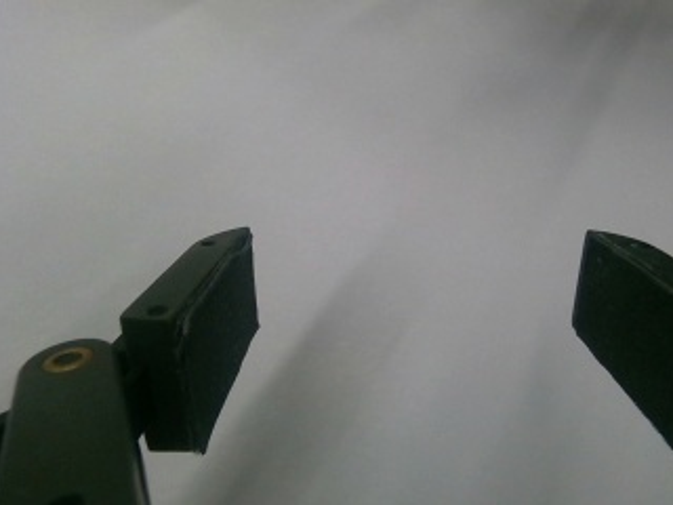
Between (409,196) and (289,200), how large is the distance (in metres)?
0.048

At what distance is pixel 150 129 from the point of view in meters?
0.181

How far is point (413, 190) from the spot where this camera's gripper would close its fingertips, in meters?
0.080

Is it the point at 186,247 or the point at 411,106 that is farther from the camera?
the point at 411,106

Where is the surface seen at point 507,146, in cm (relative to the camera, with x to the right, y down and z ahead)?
(7.9, -4.9, 20.3)

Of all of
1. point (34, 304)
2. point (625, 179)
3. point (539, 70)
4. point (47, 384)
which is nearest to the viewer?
point (47, 384)

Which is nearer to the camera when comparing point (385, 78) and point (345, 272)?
point (345, 272)

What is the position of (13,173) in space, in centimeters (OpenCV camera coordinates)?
(-11.1, -2.7, 16.4)

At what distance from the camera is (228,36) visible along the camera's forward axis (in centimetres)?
21.0

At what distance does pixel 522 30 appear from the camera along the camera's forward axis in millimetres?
245

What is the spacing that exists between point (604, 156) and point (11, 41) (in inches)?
10.31

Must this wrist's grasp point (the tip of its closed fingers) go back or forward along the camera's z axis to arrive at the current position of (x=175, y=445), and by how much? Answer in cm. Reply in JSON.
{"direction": "back", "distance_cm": 3.6}

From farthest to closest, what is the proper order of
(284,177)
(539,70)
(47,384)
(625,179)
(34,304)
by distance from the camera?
(539,70), (625,179), (284,177), (34,304), (47,384)

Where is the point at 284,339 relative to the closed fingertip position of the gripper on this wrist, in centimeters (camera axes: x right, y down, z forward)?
(-3.5, 2.6, 3.9)

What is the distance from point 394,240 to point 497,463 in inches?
3.27

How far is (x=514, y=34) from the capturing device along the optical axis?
0.243 m

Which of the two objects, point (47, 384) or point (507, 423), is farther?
point (507, 423)

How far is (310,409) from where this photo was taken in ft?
0.460

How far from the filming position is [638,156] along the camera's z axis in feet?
0.698

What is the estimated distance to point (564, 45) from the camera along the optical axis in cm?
24.5

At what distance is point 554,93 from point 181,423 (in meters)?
0.230

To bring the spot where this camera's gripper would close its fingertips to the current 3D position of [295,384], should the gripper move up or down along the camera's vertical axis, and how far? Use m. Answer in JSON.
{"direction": "down", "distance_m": 0.039}

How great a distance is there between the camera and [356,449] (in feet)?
0.448

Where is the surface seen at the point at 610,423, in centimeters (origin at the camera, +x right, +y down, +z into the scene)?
(9.5, 5.9, 15.0)

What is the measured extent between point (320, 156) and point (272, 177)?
0.88 inches

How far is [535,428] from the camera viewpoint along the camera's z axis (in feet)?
0.479

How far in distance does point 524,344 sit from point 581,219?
2.67 inches
